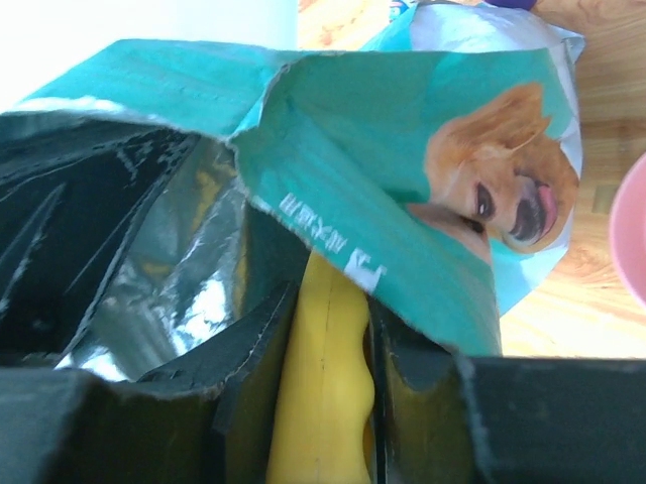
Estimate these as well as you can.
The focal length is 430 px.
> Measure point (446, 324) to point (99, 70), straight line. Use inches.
about 3.9 in
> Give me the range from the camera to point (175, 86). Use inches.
about 3.9 in
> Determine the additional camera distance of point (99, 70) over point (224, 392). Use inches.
about 1.5 in
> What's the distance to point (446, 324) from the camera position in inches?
about 3.6 in
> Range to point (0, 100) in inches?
about 24.3 in
